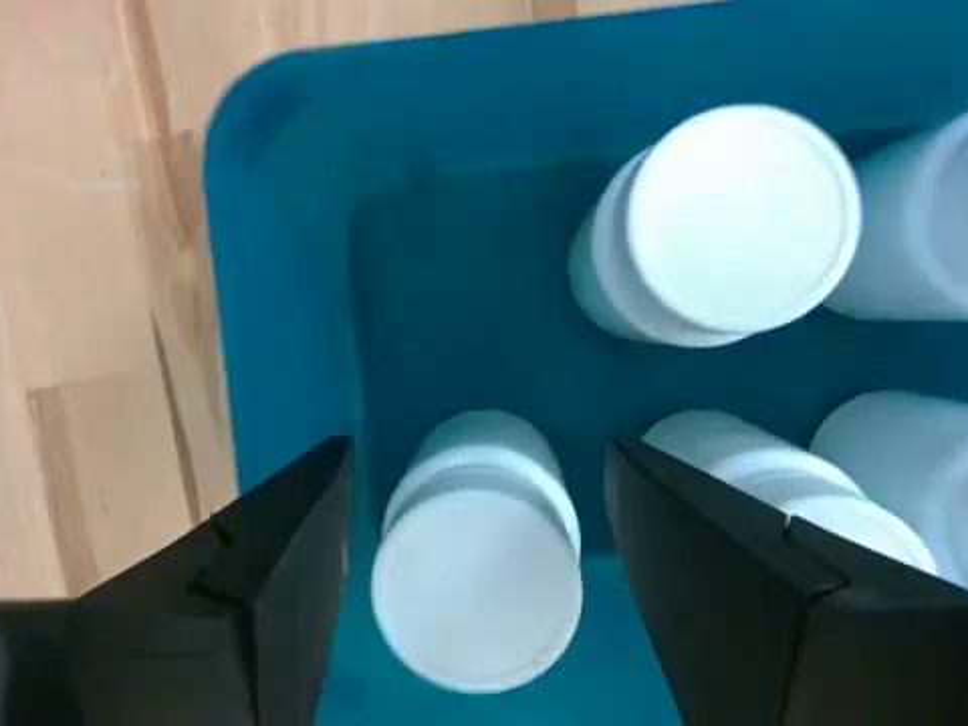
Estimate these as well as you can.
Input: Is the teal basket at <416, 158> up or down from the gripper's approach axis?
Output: up
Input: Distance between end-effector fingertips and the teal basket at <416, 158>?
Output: 0.099 metres
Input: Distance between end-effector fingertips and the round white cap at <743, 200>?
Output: 0.058 metres
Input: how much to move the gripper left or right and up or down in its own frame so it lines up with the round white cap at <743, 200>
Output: right by 0.038 metres, up by 0.043 metres
